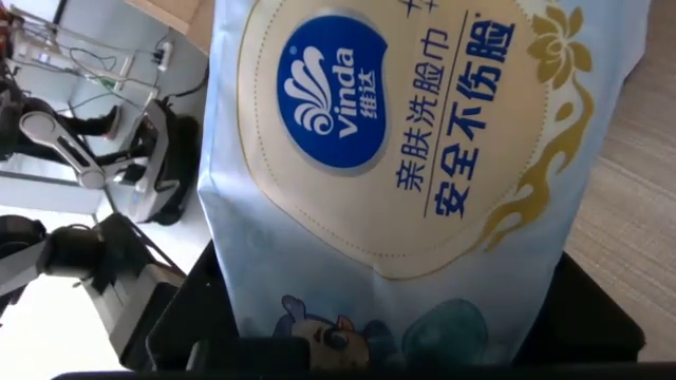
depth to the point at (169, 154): 159 centimetres
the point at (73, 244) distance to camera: 56 centimetres
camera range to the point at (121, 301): 54 centimetres
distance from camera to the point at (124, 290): 54 centimetres
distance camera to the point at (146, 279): 52 centimetres
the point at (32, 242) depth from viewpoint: 54 centimetres
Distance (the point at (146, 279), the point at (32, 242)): 20 centimetres
